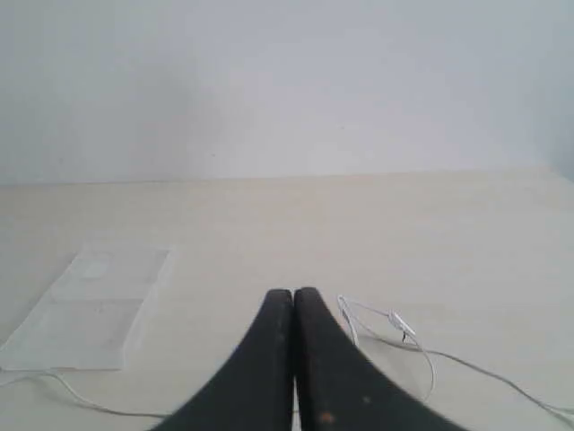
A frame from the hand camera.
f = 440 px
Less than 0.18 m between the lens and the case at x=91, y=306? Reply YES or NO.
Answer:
NO
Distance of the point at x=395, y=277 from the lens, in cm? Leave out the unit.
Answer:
47.6
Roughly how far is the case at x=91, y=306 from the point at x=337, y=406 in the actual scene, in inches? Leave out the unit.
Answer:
17.2
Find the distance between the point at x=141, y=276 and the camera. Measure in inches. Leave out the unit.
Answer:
19.3
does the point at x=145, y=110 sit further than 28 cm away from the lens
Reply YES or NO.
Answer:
YES
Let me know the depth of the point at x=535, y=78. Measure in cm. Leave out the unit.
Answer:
63.6
